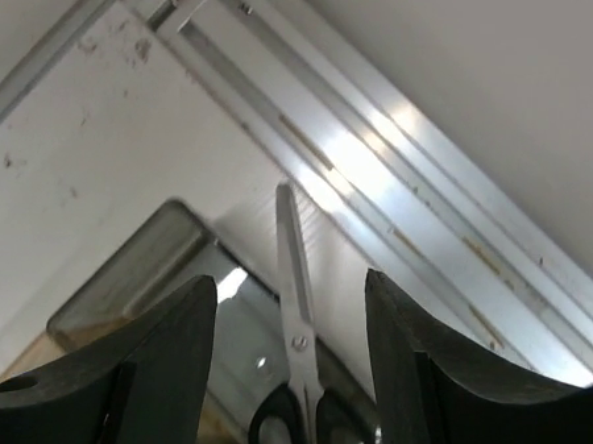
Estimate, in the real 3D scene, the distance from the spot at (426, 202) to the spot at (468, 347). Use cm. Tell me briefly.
It comes to 20.8 cm.

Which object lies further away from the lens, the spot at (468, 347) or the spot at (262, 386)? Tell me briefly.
The spot at (262, 386) is farther.

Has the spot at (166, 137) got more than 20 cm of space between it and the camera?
Yes.

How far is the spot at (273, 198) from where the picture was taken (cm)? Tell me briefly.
Approximately 28.4 cm.

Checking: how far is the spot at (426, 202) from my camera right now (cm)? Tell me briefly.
Its depth is about 29.0 cm.

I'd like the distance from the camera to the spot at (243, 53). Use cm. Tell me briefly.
The spot at (243, 53) sits about 30.7 cm away.

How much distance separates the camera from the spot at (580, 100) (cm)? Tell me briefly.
Its depth is about 26.5 cm.

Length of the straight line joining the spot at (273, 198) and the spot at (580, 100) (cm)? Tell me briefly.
Around 16.9 cm.

